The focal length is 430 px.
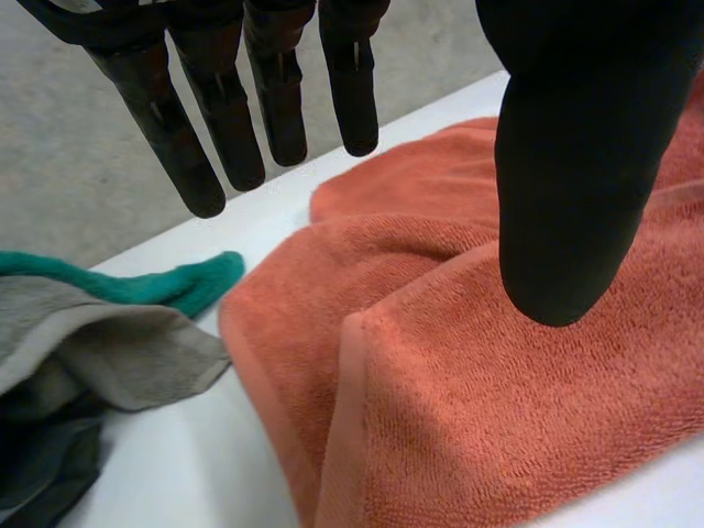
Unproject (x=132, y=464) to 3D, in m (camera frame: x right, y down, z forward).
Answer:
(-0.127, 0.114, 0.247)

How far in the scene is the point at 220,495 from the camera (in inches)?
8.29

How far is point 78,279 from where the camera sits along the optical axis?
271 millimetres

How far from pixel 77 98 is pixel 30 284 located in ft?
1.416

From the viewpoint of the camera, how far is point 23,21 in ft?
1.670

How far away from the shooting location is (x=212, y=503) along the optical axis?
208 mm

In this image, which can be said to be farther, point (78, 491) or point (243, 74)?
point (243, 74)

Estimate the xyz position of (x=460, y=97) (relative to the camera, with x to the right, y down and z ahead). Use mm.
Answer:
(198, -315, 795)

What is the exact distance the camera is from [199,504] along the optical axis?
0.210 m

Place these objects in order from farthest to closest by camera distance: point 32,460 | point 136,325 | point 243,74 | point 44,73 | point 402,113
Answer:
point 402,113
point 243,74
point 44,73
point 136,325
point 32,460

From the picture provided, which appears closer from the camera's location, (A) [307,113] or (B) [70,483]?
(B) [70,483]

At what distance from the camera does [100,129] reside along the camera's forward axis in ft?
1.893

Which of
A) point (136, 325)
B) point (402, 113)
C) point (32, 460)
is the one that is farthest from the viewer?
point (402, 113)

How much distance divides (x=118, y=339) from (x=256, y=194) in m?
0.416

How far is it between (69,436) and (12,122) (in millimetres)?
483

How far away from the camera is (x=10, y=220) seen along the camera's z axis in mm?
556

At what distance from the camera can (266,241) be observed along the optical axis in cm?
47.0

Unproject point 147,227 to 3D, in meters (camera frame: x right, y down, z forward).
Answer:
(-0.306, -0.061, 0.642)

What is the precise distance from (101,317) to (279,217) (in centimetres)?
31.0

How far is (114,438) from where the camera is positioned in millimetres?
267

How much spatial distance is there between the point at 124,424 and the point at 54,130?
459mm

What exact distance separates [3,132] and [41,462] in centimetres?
48.8

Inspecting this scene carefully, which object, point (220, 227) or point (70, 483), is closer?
point (70, 483)
